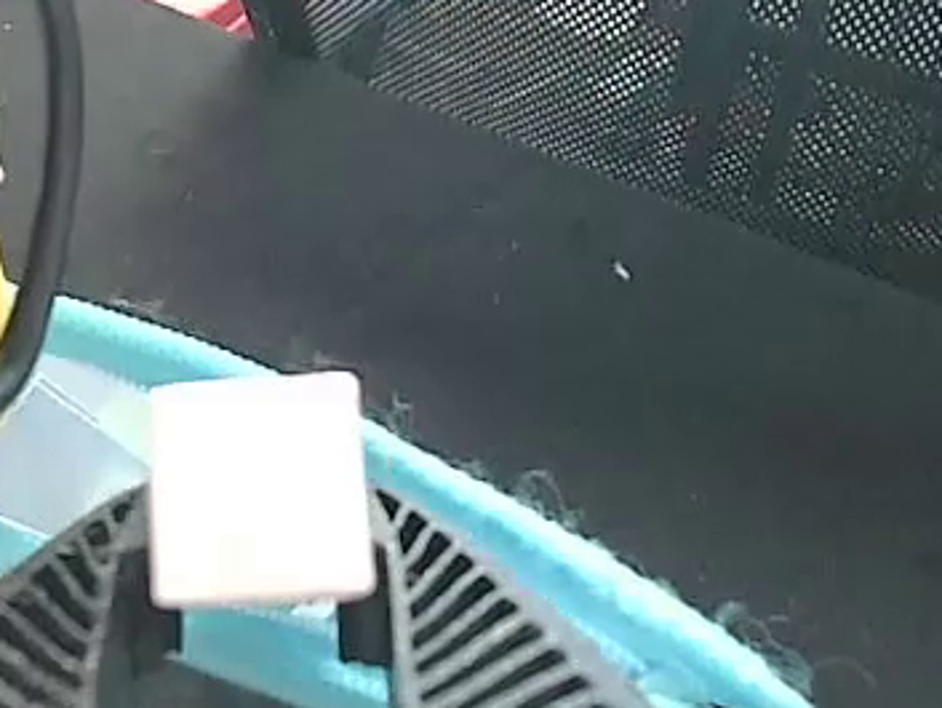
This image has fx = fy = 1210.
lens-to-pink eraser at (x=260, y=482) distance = 11.6 cm
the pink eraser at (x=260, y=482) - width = 2.1 cm
